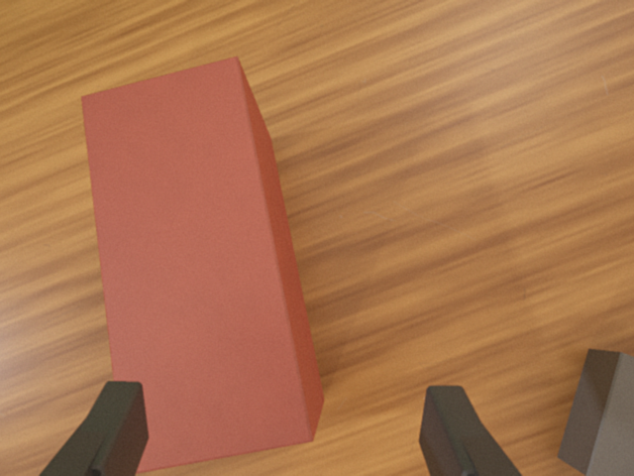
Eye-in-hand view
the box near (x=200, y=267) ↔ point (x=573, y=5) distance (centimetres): 23.1
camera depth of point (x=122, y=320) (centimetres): 14.8
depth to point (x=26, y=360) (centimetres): 22.5
